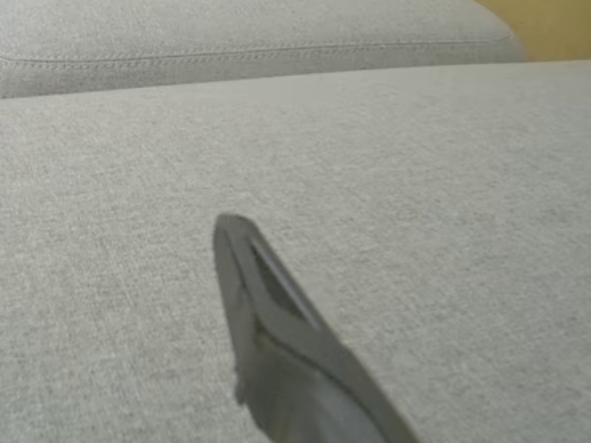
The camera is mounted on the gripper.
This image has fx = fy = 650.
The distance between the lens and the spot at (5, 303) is 6.8 inches.
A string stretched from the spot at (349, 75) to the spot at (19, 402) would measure 12.4 inches.
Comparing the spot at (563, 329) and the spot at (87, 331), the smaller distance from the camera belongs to the spot at (87, 331).
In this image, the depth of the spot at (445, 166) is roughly 11.6 inches.
